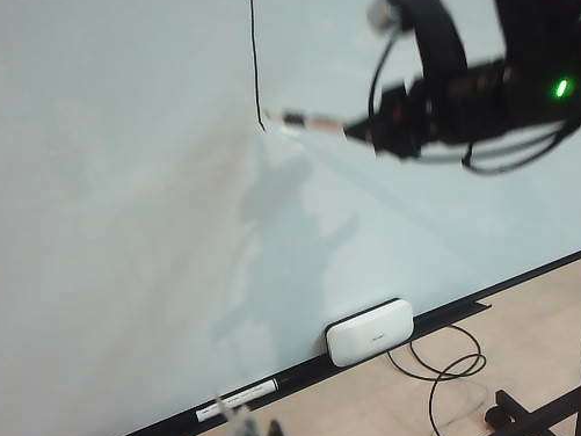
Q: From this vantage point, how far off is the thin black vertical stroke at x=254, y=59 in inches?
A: approximately 21.8 in
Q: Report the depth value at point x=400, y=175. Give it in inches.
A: approximately 26.5 in
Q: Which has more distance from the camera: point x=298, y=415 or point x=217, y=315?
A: point x=298, y=415
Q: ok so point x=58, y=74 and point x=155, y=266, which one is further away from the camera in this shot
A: point x=155, y=266
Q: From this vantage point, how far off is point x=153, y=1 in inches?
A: approximately 19.7 in
